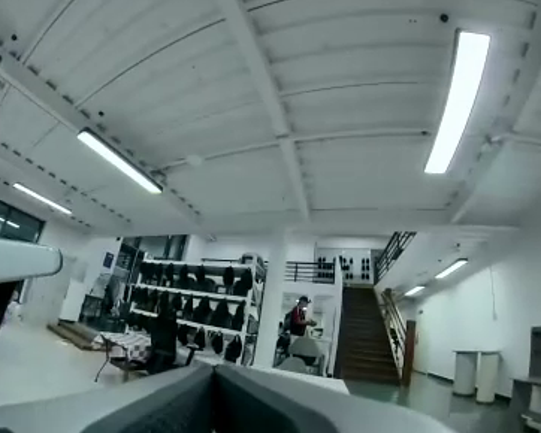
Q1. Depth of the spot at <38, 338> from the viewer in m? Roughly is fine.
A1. Around 2.2 m.

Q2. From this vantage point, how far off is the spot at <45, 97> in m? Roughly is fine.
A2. 1.5 m, roughly.

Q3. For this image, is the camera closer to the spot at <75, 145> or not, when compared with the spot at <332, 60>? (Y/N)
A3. N

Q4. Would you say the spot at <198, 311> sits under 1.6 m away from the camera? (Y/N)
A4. N

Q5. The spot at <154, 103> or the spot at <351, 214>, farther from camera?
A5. My answer is the spot at <351, 214>.

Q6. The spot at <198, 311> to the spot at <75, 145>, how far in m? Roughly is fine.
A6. It's about 2.8 m.

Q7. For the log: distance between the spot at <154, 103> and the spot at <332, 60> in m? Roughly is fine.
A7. Around 1.6 m, point to point.

